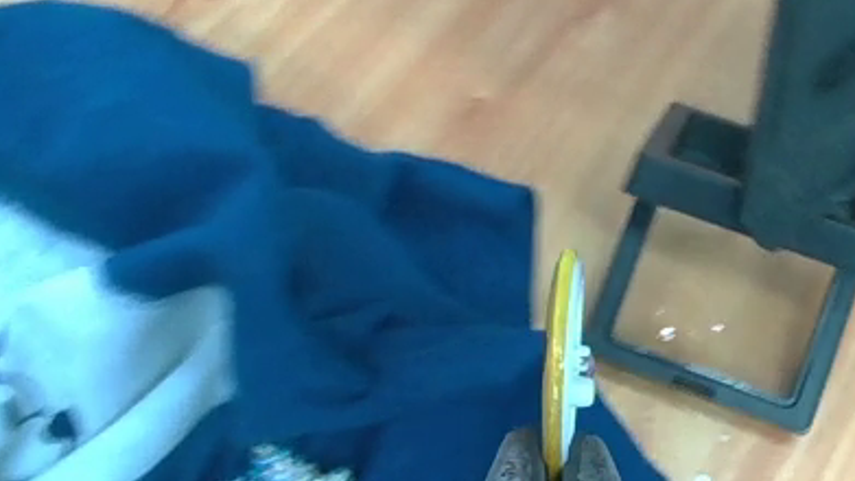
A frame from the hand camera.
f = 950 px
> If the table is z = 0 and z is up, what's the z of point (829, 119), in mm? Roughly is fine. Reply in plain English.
Its height is 98 millimetres.
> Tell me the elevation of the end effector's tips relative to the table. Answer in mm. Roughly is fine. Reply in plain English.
The tips are 119 millimetres up.
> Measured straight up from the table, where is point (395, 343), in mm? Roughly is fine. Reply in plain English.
Its height is 53 millimetres.
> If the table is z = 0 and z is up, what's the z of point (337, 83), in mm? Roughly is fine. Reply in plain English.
Its height is 0 millimetres.
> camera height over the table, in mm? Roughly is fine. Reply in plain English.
The camera is at 265 millimetres.
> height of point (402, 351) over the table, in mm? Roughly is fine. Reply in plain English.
It's 53 millimetres up.
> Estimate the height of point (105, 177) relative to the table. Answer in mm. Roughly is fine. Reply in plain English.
It's 70 millimetres up.
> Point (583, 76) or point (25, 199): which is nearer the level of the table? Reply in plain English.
It's point (583, 76).
